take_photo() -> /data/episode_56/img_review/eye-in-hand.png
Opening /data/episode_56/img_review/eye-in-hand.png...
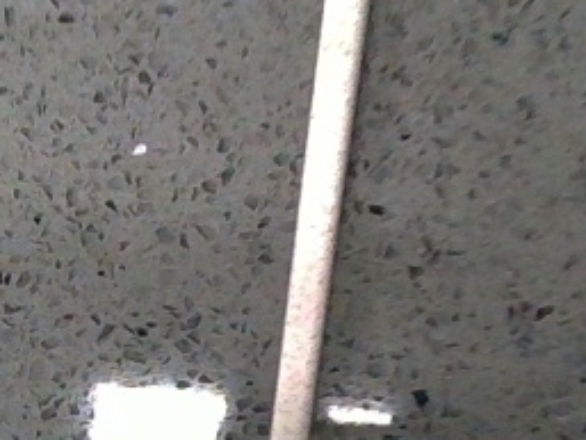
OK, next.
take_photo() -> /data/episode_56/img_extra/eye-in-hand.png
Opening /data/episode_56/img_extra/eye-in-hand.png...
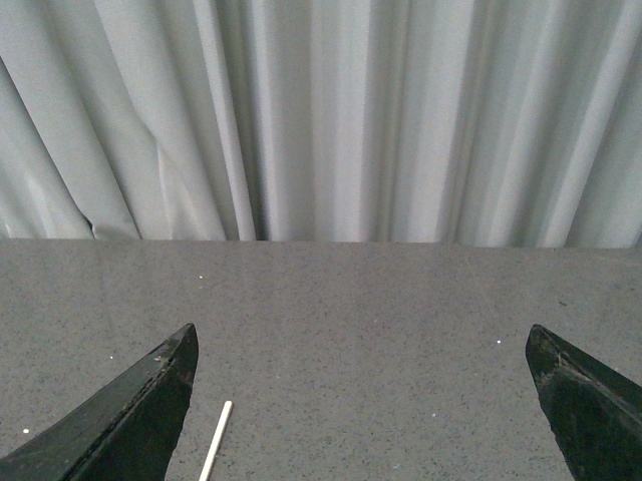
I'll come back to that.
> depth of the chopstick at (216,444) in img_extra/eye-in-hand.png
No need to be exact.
~37cm
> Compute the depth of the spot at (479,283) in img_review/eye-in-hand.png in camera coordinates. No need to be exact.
~15cm
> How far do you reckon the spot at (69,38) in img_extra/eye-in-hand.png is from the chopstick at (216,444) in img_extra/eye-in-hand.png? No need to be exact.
~56cm
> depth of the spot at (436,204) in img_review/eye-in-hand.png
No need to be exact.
~15cm
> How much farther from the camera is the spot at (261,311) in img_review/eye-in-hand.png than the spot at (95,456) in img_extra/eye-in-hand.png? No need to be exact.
10cm
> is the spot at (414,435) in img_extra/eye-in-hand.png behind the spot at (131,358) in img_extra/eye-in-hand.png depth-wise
no
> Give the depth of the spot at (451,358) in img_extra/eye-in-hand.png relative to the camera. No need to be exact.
~46cm
